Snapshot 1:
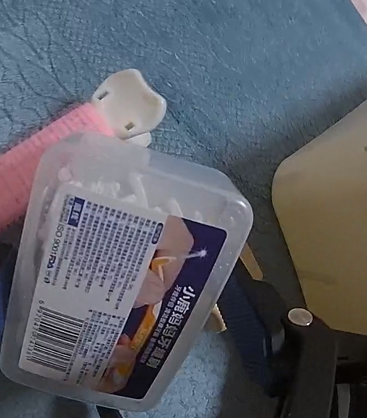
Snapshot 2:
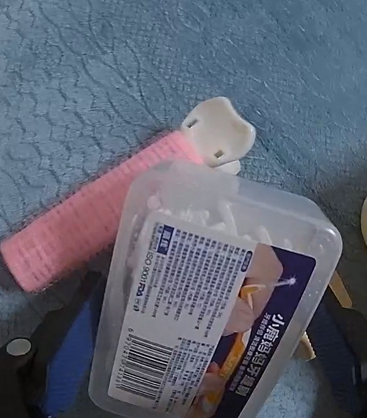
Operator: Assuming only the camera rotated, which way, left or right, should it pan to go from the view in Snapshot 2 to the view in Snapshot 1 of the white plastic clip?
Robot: right
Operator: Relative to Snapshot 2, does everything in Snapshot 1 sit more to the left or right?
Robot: left
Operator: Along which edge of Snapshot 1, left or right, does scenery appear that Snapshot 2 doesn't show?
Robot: right
